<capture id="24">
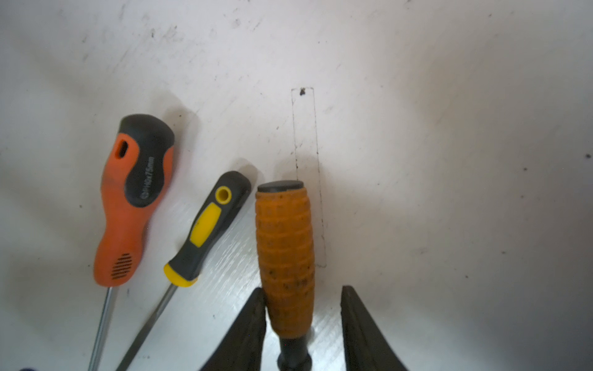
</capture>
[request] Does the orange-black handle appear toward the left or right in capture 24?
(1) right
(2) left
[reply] 2
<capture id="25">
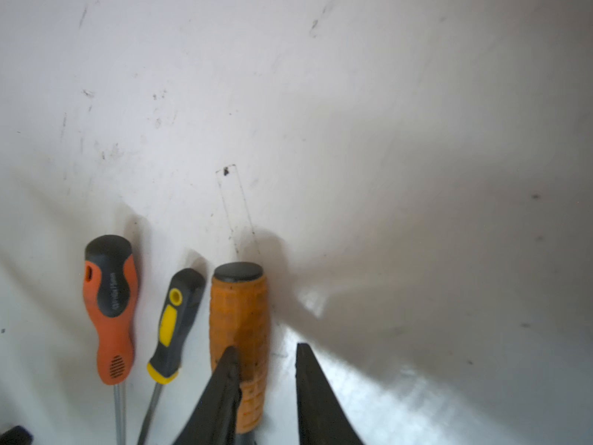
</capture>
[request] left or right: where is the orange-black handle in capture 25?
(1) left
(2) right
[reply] 1
